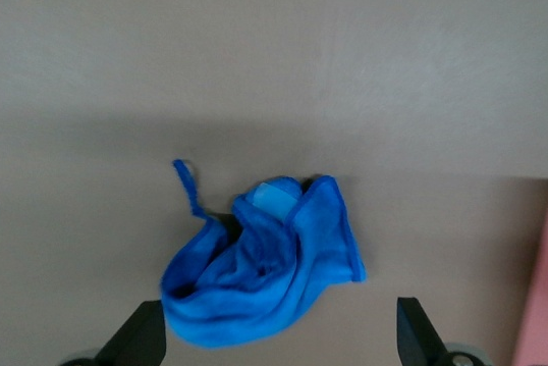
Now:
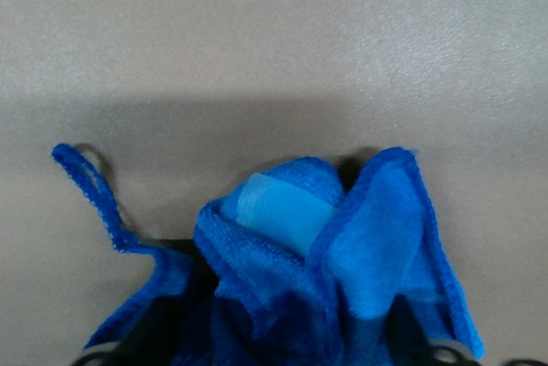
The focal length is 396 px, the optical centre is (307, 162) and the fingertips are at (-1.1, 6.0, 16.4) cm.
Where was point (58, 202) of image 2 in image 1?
[169, 188]
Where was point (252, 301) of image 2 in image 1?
[257, 240]
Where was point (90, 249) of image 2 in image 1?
[179, 213]
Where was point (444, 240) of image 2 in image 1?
[350, 221]
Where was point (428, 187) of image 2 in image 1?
[344, 194]
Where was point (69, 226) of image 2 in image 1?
[171, 201]
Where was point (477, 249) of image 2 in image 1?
[367, 229]
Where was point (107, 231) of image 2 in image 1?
[189, 205]
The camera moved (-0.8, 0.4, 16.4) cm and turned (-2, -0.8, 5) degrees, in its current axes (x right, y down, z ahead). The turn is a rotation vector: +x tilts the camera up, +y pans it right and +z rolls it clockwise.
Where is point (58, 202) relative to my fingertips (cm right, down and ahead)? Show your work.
Match in image 1: (169, 188)
Lens distortion: small
Without the rotation = (169, 188) rotated by (2, 0.8, -5) degrees = (178, 186)
Parallax in x = 178 − 58 = 120 px
Pixels from centre = 178 − 307 = -129 px
Depth = (focal length × move right − pixels from centre × move ahead) ÷ parallax = (396 × (-0.8) − (-129) × 16.4) ÷ 120 = (-316.8 − (-2115.6)) ÷ 120 = 1798.8 ÷ 120 = 15.0 cm
Right of the camera = (x − centre x) × depth ÷ focal length = (58 − 307) × 15.0 ÷ 396 = -9.4 cm
Down from the camera = (y − centre y) × depth ÷ focal length = (202 − 162) × 15.0 ÷ 396 = 1.5 cm
Offset = (right, down, depth) − fingertips = (-9.4, 1.5, 15.0) − (-1.1, 6.0, 16.4) = (-8.3, -4.5, -1.4) cm
Between the fingers? no
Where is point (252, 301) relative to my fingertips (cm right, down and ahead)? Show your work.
Match in image 1: (257, 240)
Lens distortion: small
Without the rotation = (257, 240) rotated by (2, 0.8, -5) degrees = (269, 229)
Parallax in y = 229 − 301 = -72 px
Pixels from centre = 229 − 162 = 67 px
Depth = (focal length × move down − pixels from centre × move ahead) ÷ parallax = (396 × 0.4 − 67 × 16.4) ÷ (-72) = (158.4 − 1098.8) ÷ (-72) = -940.4 ÷ (-72) = 13.1 cm
Right of the camera = (x − centre x) × depth ÷ focal length = (252 − 307) × 13.1 ÷ 396 = -1.8 cm
Down from the camera = (y − centre y) × depth ÷ focal length = (301 − 162) × 13.1 ÷ 396 = 4.6 cm
Offset = (right, down, depth) − fingertips = (-1.8, 4.6, 13.1) − (-1.1, 6.0, 16.4) = (-0.7, -1.4, -3.3) cm
Between the fingers? maybe
